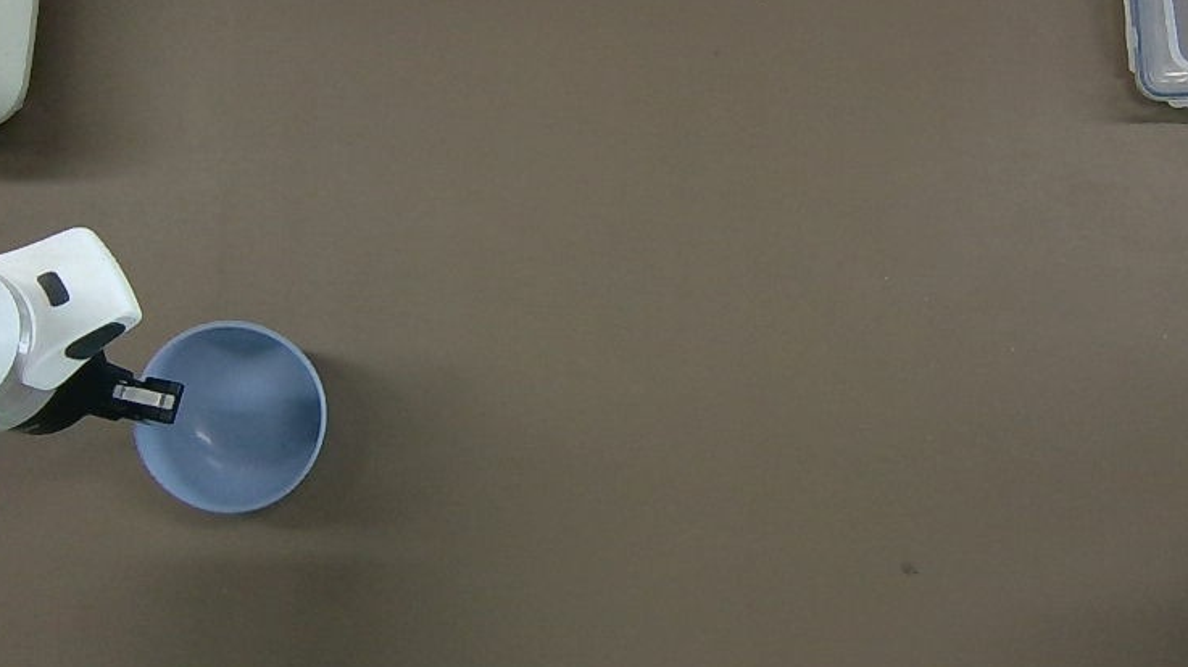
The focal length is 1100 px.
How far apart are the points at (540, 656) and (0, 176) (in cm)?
57.0
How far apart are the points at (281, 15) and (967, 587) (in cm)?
70.0
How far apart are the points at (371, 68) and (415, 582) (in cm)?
40.4
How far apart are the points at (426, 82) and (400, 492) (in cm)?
32.2
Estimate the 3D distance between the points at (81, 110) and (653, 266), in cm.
47.4
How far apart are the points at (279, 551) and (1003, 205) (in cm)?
61.8
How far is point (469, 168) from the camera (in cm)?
87.4
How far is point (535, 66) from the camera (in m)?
0.880
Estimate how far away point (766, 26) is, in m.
0.885
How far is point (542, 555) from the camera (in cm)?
83.8
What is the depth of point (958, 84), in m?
0.880
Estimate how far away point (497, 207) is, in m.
0.872
